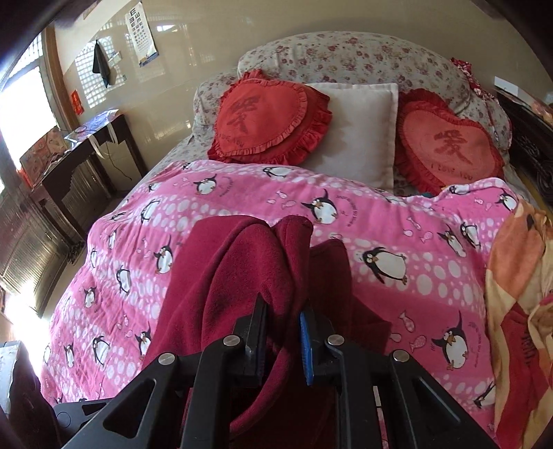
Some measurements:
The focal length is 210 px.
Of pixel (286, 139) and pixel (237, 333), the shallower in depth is pixel (237, 333).
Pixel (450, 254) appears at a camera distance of 197 mm.
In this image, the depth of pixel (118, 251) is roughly 320 mm.
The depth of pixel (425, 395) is 46 mm.
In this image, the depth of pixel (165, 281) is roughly 259 mm.
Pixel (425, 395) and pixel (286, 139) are 565 mm apart.
